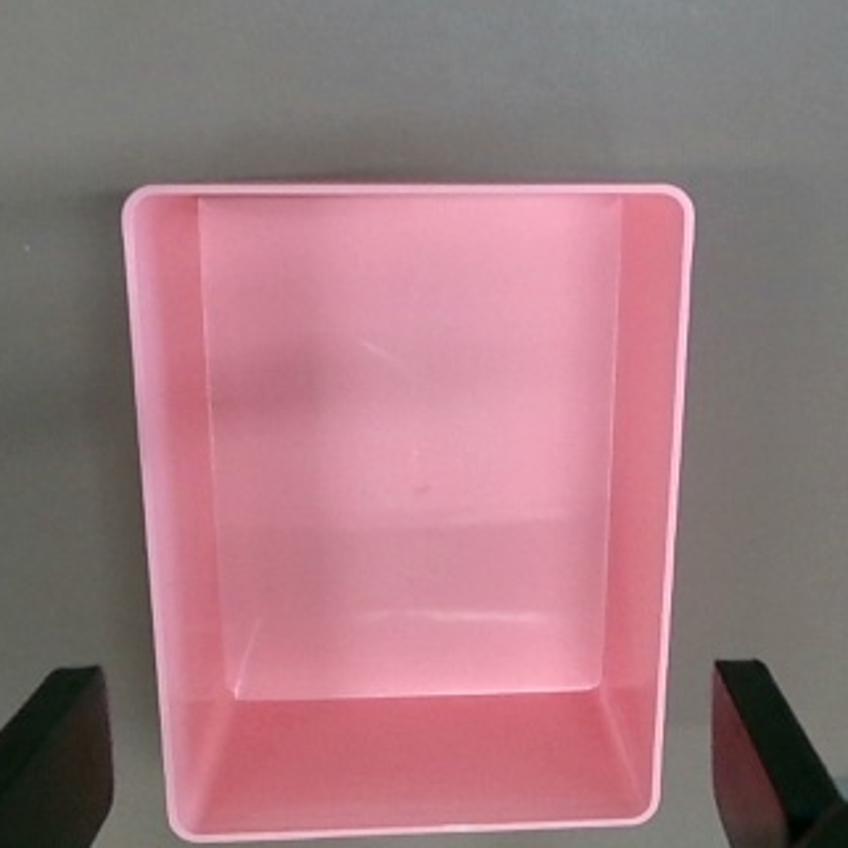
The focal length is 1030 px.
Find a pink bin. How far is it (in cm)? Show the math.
Pixel: (410, 389)
Opposite edges: (408, 186), (408, 830)
Size in the image = 830 - 186 = 644 px
Physical size ~ 32.6 cm
Depth = focal length * physical size / size in the image = 1030 * 32.6 / 644 = 52.1 cm
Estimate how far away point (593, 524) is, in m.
0.579
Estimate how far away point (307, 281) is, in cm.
53.6
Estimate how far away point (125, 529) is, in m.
0.563
